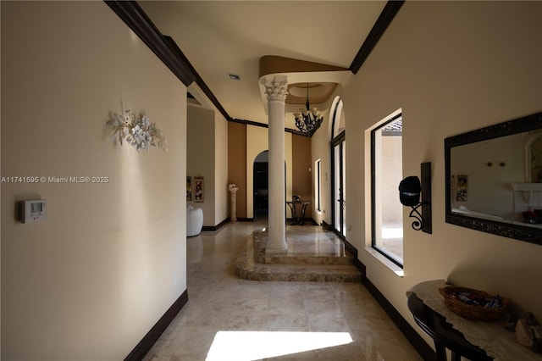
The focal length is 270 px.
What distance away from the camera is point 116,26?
202 centimetres

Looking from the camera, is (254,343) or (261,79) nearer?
(254,343)

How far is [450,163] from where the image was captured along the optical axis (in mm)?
1886

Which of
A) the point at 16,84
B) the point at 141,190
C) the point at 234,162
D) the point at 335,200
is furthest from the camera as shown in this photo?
the point at 234,162

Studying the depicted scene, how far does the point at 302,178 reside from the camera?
10.4 metres

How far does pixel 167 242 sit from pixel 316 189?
23.0 ft

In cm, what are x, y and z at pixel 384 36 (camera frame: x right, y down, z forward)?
(127, -160, 298)

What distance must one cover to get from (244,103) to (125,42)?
5580 mm

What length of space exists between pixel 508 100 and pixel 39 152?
8.03 ft

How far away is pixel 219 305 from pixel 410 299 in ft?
7.82

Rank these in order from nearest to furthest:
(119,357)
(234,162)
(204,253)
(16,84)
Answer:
(16,84) < (119,357) < (204,253) < (234,162)

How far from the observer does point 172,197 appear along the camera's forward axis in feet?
10.2

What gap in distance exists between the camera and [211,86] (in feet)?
21.0

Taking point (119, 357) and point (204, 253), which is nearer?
point (119, 357)

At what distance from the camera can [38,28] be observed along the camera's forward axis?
1.36m

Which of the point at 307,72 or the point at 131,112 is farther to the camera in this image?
the point at 307,72

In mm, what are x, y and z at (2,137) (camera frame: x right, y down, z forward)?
(-1196, -190, 1191)

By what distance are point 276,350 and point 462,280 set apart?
166 centimetres

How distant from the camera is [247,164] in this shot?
403 inches

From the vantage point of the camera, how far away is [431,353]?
2.15 metres

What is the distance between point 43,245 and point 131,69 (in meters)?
1.50

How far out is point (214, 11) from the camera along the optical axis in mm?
3162

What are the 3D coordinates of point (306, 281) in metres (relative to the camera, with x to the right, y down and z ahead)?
(0.54, 1.55, 4.10)
